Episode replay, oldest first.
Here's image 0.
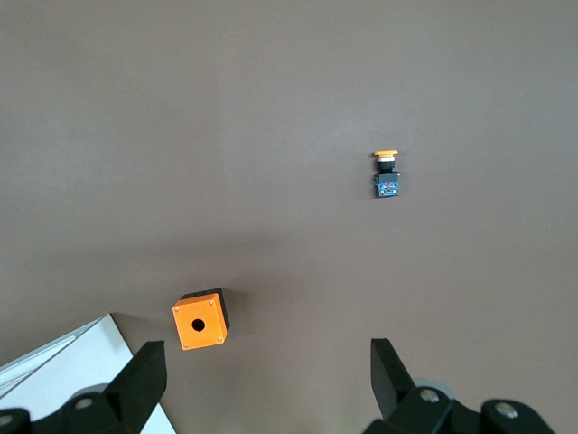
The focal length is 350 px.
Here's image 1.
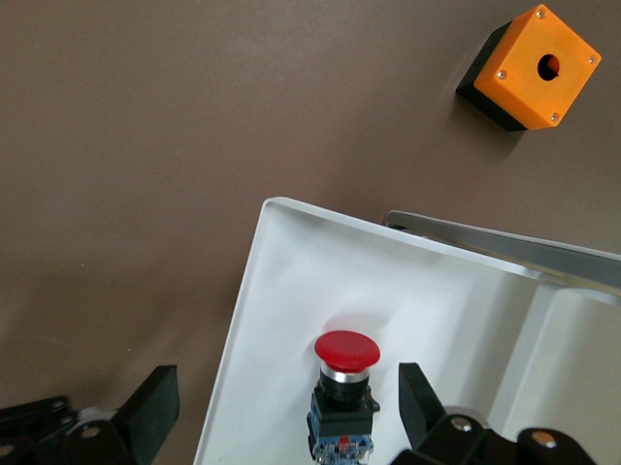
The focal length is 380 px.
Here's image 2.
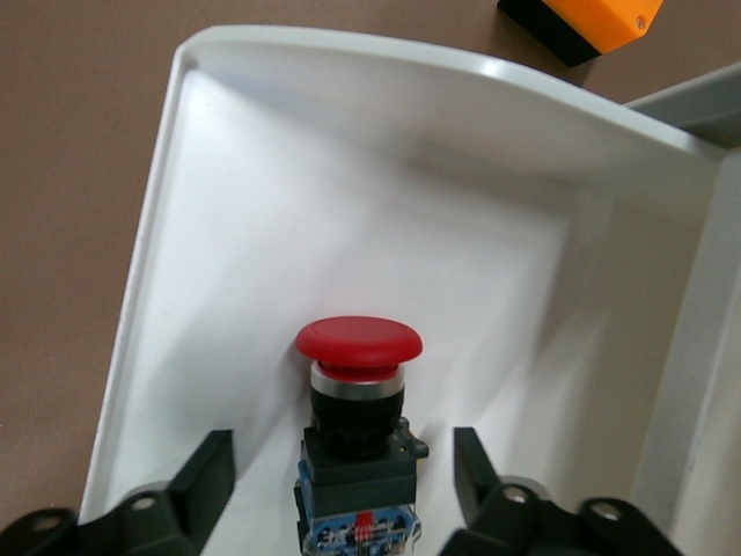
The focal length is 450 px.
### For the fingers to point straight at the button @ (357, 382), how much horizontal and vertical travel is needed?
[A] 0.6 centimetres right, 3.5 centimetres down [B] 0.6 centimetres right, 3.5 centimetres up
B

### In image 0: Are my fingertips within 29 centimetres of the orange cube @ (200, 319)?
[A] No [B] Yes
A

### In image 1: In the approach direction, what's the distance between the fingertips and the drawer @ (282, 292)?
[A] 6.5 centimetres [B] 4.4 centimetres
A

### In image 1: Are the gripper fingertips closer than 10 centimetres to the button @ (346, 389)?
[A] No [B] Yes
B

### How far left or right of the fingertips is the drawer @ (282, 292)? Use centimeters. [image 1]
0.7 centimetres left

